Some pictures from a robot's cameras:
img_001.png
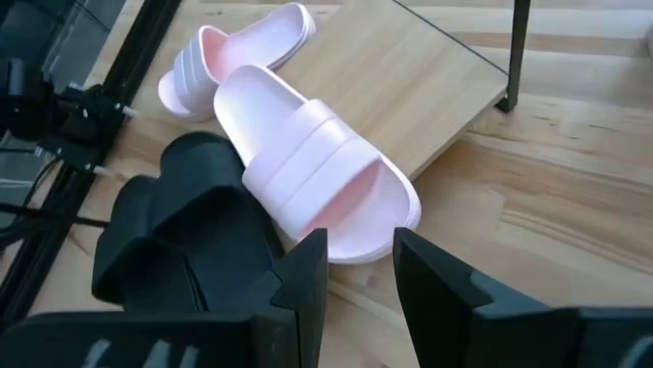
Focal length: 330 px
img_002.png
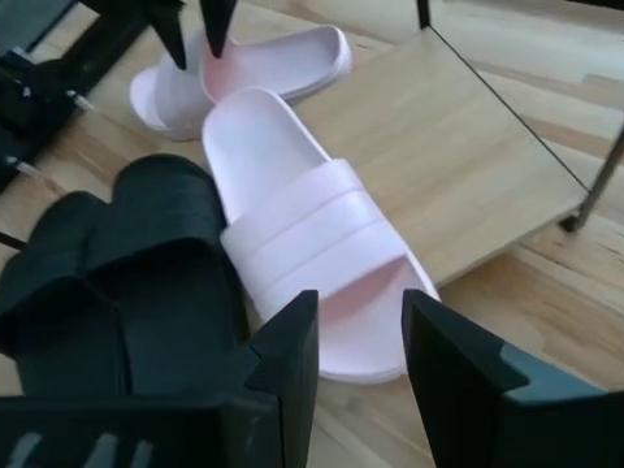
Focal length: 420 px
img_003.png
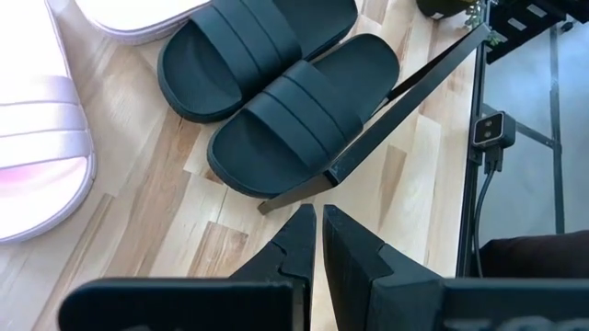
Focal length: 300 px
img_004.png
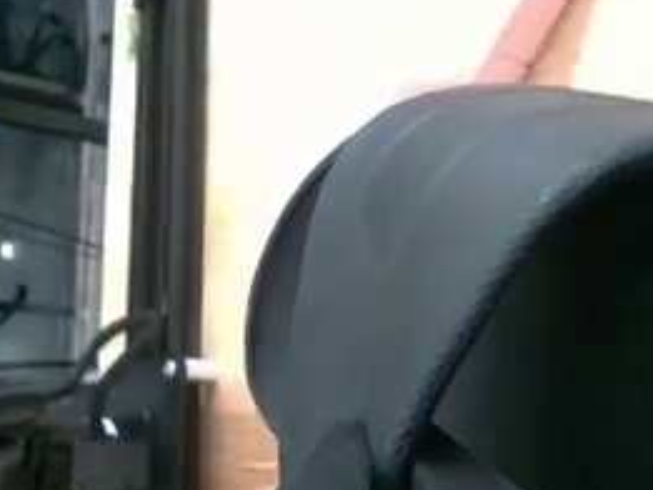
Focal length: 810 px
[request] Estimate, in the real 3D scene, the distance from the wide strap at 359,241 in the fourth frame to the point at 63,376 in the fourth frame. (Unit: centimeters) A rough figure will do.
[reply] 38
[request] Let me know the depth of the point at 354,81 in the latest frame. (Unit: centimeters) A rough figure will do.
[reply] 37
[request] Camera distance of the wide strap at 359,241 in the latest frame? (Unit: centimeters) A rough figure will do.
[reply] 13
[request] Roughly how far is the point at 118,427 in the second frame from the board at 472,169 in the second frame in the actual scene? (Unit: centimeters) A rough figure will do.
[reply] 29
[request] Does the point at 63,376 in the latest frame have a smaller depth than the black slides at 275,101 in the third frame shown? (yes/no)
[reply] No.
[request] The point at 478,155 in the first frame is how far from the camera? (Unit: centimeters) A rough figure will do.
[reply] 30
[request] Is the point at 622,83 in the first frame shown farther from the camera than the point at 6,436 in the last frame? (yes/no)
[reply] No.
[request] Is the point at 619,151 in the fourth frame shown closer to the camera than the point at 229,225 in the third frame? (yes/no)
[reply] Yes.
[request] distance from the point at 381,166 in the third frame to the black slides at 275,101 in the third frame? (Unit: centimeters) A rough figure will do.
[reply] 19
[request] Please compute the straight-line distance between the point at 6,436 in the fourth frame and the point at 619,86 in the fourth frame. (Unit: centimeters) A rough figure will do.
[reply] 33
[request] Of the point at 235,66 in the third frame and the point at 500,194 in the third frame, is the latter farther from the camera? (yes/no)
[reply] Yes.
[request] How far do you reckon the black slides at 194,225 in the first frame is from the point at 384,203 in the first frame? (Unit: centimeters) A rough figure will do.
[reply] 18
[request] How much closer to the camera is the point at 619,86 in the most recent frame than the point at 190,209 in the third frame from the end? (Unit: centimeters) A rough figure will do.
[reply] 5
